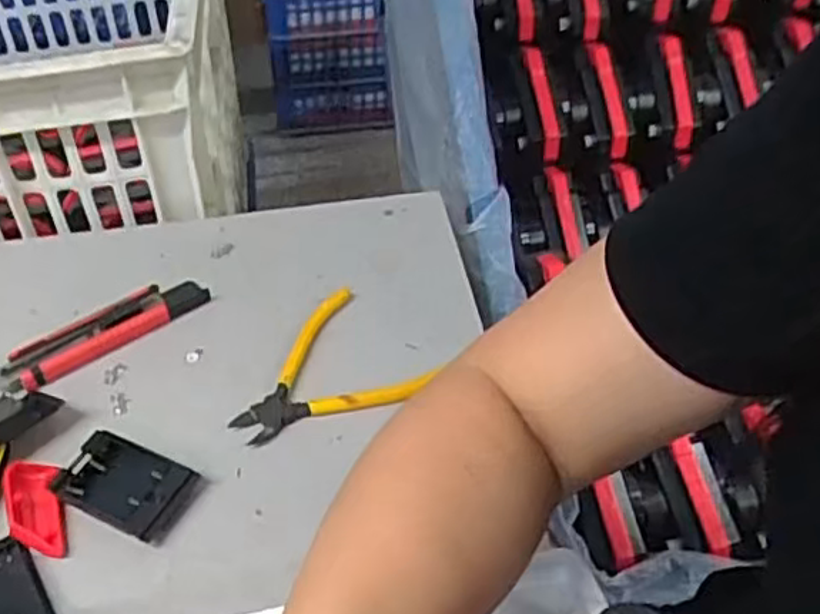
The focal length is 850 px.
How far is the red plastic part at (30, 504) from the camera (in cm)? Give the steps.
Edges: (31, 462), (40, 554)
True size: about 5.6 cm
Size in the image = sqrt((40 - 31)^2 + (554 - 462)^2) = 92 px
Depth = focal length * true size / size in the image = 850 * 5.6 / 92 = 51.7 cm
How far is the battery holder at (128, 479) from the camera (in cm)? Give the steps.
Edges: (73, 461), (180, 514)
True size: about 7.4 cm
Size in the image = sqrt((180 - 73)^2 + (514 - 461)^2) = 119 px
Depth = focal length * true size / size in the image = 850 * 7.4 / 119 = 52.9 cm
